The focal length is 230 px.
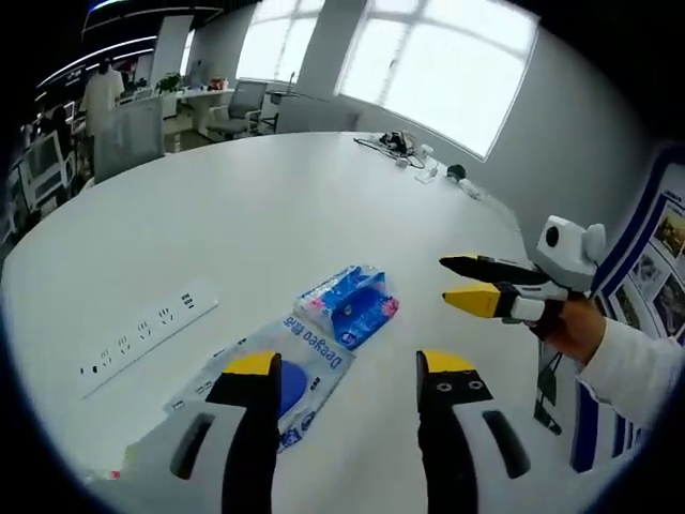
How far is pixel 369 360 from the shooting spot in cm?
28.1

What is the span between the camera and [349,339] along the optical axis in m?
0.287

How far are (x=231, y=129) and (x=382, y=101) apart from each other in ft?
5.261

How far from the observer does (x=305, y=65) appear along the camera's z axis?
204.2 centimetres

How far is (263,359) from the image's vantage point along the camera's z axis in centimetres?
9.0

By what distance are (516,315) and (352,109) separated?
8.136 ft

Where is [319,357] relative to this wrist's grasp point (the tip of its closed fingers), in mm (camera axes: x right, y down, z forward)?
(-33, 72, 124)

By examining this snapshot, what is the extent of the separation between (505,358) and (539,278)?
0.823 ft

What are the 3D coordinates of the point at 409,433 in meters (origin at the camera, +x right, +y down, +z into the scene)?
(0.076, 0.225, 0.212)

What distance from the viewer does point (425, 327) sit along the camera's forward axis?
1.145 ft

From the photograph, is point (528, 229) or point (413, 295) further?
point (528, 229)

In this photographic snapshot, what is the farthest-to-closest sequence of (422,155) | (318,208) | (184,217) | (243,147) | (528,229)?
(528,229), (422,155), (243,147), (318,208), (184,217)

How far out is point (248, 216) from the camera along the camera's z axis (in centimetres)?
41.7

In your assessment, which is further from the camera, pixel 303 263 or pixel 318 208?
pixel 318 208

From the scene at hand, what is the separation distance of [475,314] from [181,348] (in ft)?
1.080

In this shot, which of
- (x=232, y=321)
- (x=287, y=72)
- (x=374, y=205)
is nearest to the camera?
(x=232, y=321)

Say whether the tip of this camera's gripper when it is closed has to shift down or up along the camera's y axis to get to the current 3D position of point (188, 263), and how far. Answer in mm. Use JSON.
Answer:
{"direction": "up", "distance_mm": 36}

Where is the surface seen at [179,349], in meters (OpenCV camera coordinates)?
(-0.211, 0.118, 0.202)

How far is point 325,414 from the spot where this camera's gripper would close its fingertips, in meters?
0.162

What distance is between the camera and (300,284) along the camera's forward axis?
1.119 feet

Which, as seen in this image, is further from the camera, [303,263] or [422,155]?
[422,155]

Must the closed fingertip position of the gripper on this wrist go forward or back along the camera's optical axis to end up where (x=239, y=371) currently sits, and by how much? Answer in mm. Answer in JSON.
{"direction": "back", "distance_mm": 47}

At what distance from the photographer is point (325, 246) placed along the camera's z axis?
422 millimetres

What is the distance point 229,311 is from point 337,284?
0.170 meters

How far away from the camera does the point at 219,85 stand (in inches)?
81.52

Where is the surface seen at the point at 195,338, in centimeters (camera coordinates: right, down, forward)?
(-19.5, 10.6, 22.2)

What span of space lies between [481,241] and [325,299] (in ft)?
1.992
